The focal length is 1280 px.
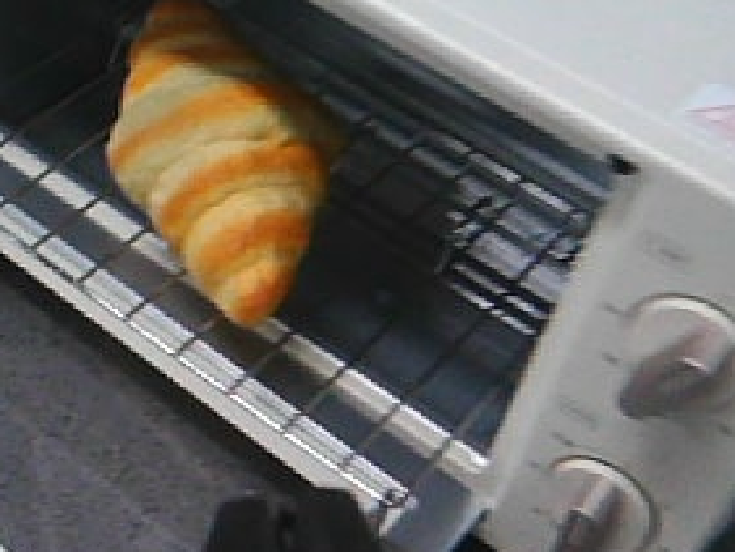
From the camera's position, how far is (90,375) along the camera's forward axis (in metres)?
0.494

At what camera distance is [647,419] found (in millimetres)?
376

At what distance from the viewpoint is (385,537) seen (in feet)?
1.406

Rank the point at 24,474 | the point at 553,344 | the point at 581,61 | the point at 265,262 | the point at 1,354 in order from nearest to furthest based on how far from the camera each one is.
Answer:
the point at 581,61 → the point at 553,344 → the point at 265,262 → the point at 24,474 → the point at 1,354

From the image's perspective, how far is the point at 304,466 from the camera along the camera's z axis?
440mm

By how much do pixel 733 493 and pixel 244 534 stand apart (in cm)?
29.7

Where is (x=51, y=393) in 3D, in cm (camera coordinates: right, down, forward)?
(-12.1, 4.5, 48.5)

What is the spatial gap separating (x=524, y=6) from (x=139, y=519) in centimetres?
22.5

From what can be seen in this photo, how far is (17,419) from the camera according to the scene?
0.473 metres

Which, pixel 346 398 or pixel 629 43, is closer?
pixel 629 43

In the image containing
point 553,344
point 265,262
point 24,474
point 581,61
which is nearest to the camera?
point 581,61

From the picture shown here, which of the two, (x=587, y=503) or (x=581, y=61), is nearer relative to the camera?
(x=581, y=61)

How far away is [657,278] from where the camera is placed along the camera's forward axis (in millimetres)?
349

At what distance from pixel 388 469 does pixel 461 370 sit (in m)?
0.060

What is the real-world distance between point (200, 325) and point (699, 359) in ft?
0.646

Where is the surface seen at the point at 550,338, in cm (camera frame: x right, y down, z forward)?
(5.5, 1.9, 39.1)

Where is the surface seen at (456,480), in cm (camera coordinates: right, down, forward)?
(3.1, 7.0, 44.7)

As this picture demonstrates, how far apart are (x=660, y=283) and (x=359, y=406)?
0.482 ft

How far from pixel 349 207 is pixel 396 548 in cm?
17.0

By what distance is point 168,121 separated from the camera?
438 millimetres

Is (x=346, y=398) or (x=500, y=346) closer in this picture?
(x=346, y=398)

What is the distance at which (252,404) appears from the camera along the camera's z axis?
1.477 ft

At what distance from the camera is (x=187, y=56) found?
455 millimetres
